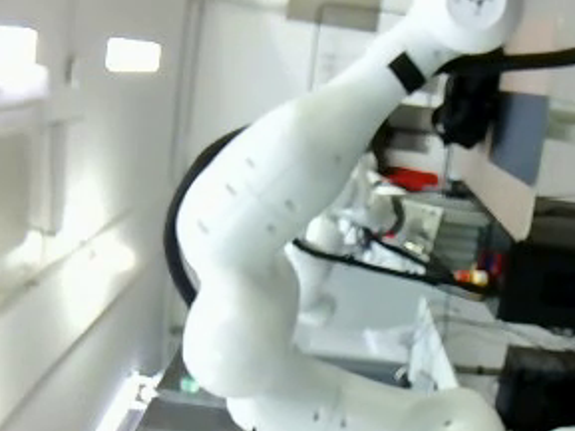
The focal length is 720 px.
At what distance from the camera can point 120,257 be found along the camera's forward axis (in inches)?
172.02

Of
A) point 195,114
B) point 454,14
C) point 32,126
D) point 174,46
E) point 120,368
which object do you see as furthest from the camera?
point 195,114

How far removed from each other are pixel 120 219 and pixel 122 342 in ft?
2.635

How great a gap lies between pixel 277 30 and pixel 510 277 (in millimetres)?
3835

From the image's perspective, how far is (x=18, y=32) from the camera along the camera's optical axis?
2.824m

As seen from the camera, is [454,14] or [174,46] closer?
[454,14]

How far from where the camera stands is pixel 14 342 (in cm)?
301.7

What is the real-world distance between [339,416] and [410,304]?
1.839m

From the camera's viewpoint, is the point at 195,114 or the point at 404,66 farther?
the point at 195,114

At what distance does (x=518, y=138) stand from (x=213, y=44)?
3.780 m

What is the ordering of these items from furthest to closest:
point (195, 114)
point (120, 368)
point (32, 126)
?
point (195, 114) > point (120, 368) > point (32, 126)

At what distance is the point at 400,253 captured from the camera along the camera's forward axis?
2.195 meters

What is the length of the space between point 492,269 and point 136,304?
318.0cm

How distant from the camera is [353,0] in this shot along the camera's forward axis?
206.48 inches

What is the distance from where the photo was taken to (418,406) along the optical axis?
0.811 m

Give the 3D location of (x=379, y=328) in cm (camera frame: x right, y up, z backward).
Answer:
(32.4, -40.7, -258.7)

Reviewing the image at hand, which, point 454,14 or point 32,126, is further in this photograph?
point 32,126

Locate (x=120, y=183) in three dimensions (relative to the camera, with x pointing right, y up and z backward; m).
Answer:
(-0.986, 0.191, -4.235)

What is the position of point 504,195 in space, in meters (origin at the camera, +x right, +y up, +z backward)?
(0.623, 0.061, -2.050)

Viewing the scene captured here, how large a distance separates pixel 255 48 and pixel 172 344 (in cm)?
230.8

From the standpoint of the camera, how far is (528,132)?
6.130 feet

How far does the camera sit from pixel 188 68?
17.306ft

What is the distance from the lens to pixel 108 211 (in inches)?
161.27
